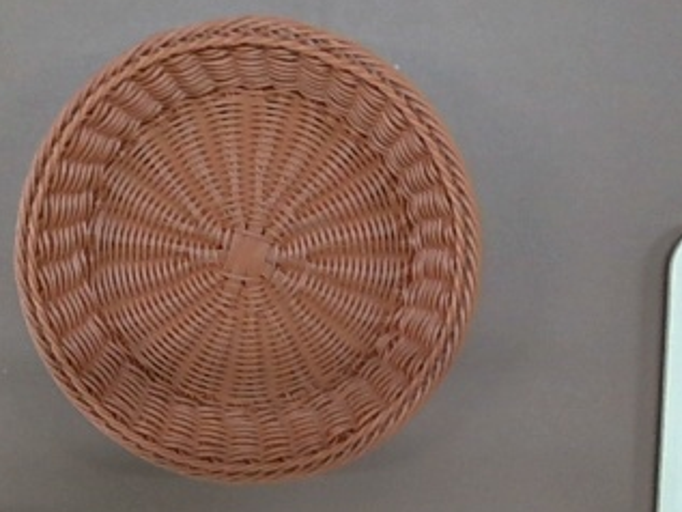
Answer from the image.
Determine whether the surface at (162, 63) is positioned at a distance of less than 1 metre from the camera. Yes or no?
Yes
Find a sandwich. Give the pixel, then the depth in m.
Can't see any sandwich
